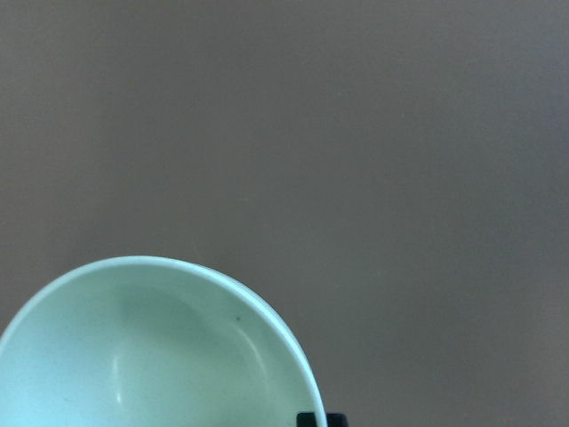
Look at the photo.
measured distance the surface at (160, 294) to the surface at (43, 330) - 0.05 m
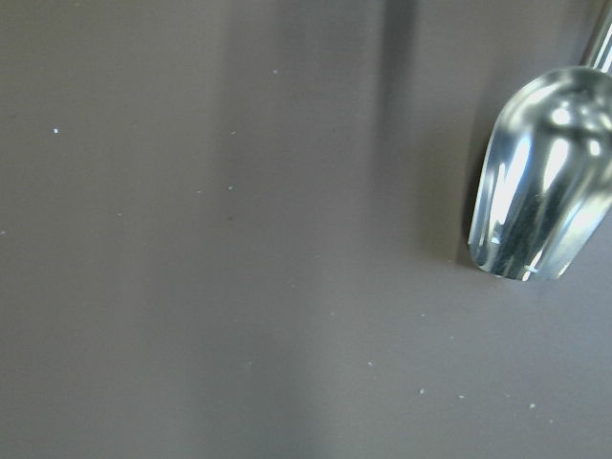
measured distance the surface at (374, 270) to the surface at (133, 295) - 0.19 m
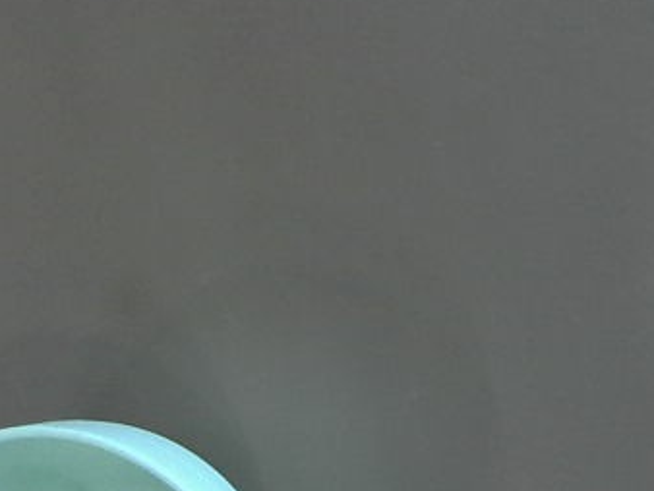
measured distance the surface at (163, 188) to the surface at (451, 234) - 0.10 m
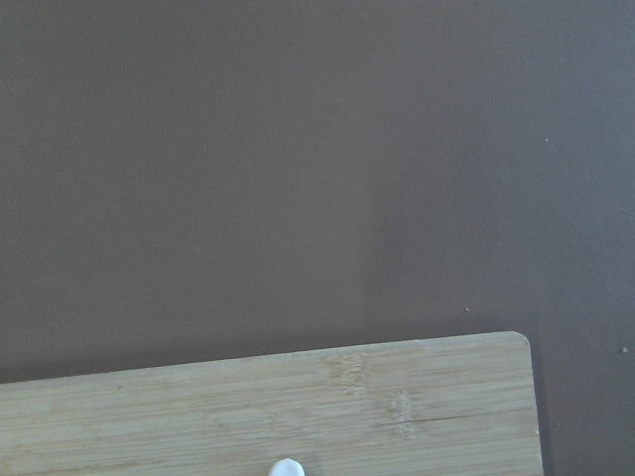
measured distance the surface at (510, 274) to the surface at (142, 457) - 0.20 m
